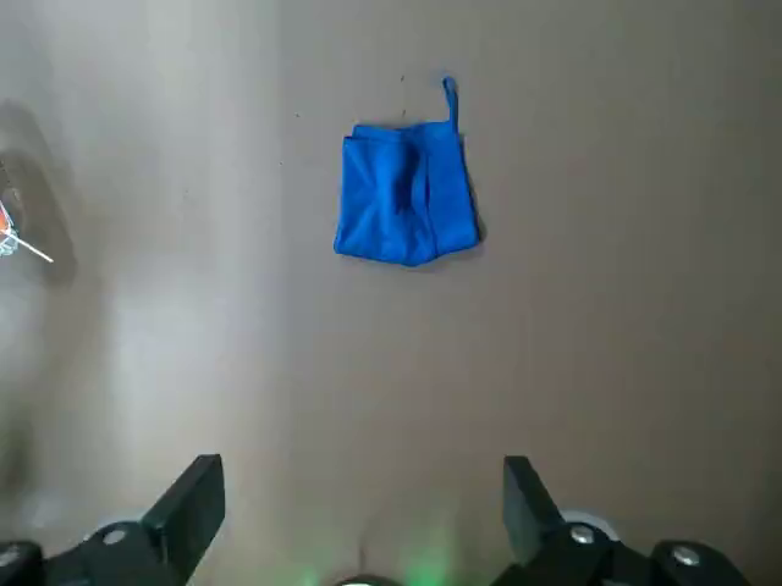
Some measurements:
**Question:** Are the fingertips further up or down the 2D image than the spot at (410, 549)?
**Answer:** up

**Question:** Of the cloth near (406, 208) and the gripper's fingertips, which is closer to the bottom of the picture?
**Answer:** the gripper's fingertips

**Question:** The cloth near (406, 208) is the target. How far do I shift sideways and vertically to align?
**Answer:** right: 0.02 m, up: 0.11 m

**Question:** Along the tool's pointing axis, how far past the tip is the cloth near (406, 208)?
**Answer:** 0.39 m

